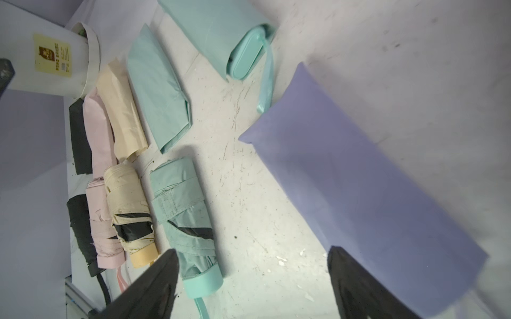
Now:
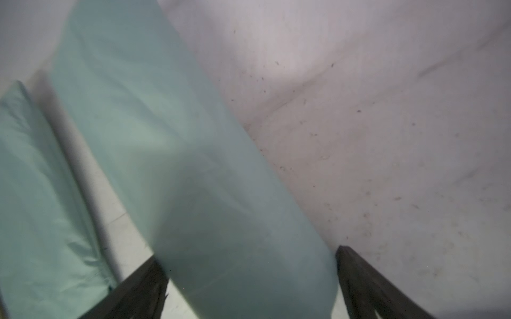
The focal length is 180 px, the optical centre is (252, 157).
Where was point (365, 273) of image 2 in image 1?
on the gripper
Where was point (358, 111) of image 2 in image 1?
out of view
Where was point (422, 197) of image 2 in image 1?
out of view
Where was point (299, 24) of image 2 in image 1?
out of view
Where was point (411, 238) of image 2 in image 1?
out of view
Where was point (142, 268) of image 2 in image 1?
on the gripper
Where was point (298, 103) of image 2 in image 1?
out of view
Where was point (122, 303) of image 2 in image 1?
on the gripper
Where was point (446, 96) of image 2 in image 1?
out of view
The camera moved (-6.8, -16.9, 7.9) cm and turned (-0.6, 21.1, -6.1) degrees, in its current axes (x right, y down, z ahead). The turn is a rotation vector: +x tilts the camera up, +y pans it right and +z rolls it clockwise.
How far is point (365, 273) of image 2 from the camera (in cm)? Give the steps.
Same point in image 1: it moves with the camera, so can't triangulate
Depth ≈ 7.4 cm
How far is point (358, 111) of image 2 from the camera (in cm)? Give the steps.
Same point in image 1: out of view, so can't triangulate
Depth ≈ 10.0 cm
